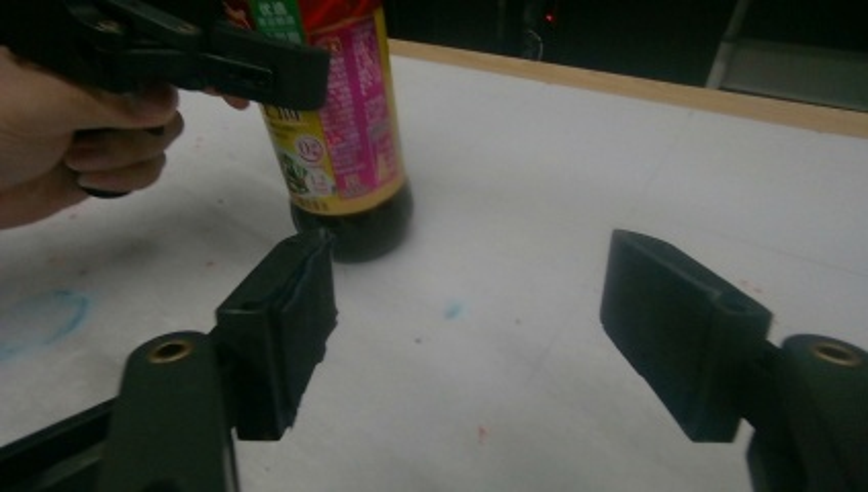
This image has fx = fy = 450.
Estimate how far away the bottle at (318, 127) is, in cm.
19.4
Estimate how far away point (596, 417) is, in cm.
16.7
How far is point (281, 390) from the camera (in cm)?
7.2
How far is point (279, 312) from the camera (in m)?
0.07
